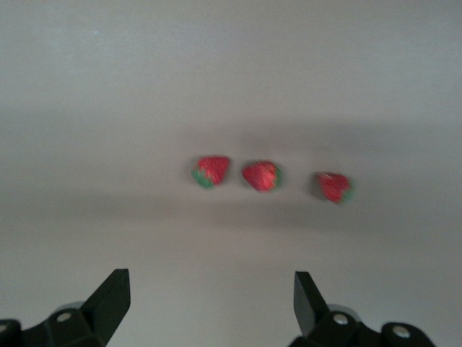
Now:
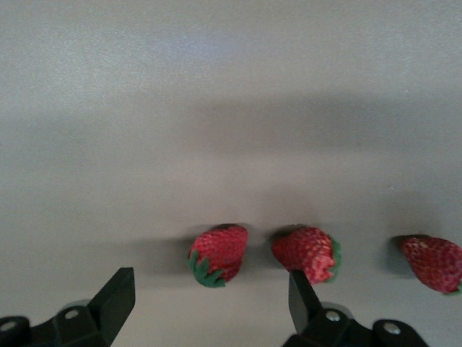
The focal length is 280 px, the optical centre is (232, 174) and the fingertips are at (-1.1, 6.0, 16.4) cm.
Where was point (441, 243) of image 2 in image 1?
[338, 175]
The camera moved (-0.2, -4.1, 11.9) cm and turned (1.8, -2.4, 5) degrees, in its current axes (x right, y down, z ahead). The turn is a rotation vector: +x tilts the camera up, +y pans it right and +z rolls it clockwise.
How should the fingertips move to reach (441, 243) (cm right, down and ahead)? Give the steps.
In image 1: (338, 175)
Lens distortion: small
Corrected for the turn = (338, 175) rotated by (-1.8, 2.4, -5) degrees = (352, 174)
Disparity in x = 352 − 441 = -89 px
Pixels from centre = 352 − 232 = 120 px
Depth = (focal length × move right − pixels from centre × move ahead) ÷ disparity = (280 × (-0.2) − 120 × 11.9) ÷ (-89) = (-56 − 1428) ÷ (-89) = -1484 ÷ (-89) = 16.7 cm
Right of the camera = (x − centre x) × depth ÷ focal length = (441 − 232) × 16.7 ÷ 280 = 12.5 cm
Down from the camera = (y − centre y) × depth ÷ focal length = (243 − 174) × 16.7 ÷ 280 = 4.1 cm
Offset = (right, down, depth) − fingertips = (12.5, 4.1, 16.7) − (-1.1, 6.0, 16.4) = (13.6, -1.9, 0.3) cm
Would closing now pinch that exact spot? no
